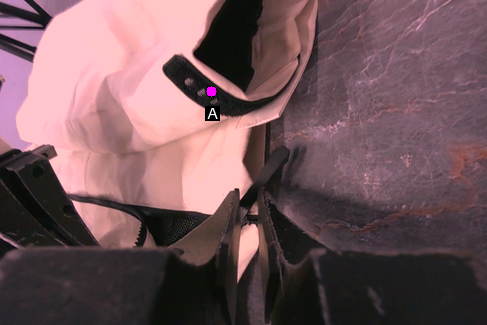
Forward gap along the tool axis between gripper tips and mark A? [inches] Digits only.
0.4
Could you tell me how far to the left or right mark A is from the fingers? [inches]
0.5 to the left
